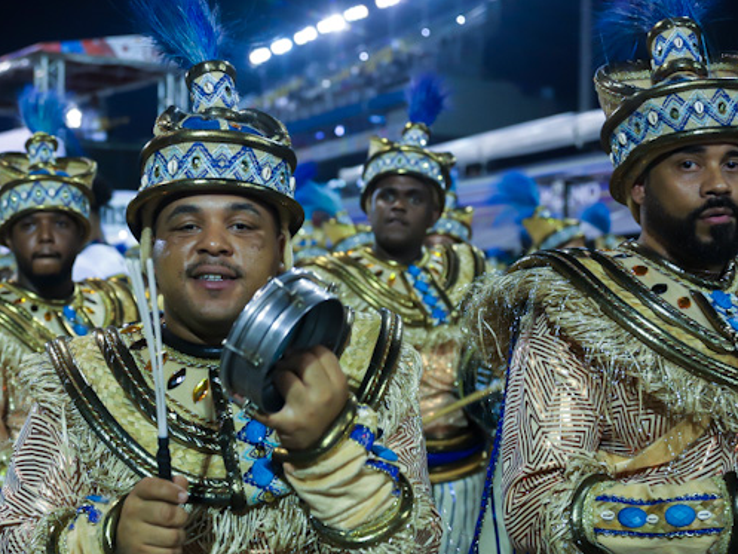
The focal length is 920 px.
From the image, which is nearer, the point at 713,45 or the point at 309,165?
the point at 713,45

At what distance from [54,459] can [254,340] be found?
754mm

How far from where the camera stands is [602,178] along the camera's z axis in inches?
475

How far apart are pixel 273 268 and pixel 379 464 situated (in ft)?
1.92

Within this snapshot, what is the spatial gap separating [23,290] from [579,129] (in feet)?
31.8

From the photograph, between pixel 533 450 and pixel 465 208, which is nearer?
pixel 533 450

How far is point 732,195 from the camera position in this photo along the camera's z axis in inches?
98.7

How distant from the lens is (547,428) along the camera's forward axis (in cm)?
231

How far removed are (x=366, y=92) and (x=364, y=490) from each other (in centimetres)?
2131

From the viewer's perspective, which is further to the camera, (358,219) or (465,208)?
(358,219)

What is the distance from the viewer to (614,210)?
1322 cm

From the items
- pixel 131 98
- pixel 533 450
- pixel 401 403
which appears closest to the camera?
pixel 401 403

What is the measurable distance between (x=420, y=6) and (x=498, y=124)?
8.20m

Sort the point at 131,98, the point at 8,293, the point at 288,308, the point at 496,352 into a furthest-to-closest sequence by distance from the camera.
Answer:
the point at 131,98 → the point at 8,293 → the point at 496,352 → the point at 288,308

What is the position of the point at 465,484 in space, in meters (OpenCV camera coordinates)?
(0.47, 1.02, 4.55)

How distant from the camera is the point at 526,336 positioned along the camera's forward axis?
248 cm

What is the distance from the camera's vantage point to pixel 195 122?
2045 millimetres

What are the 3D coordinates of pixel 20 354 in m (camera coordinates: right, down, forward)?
(-1.46, 0.32, 3.76)

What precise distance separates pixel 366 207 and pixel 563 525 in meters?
3.54

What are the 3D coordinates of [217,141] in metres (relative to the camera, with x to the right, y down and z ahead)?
(-0.33, -0.29, 2.00)

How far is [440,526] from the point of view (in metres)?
1.87

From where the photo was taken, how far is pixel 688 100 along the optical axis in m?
2.47

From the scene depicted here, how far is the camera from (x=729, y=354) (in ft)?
7.71
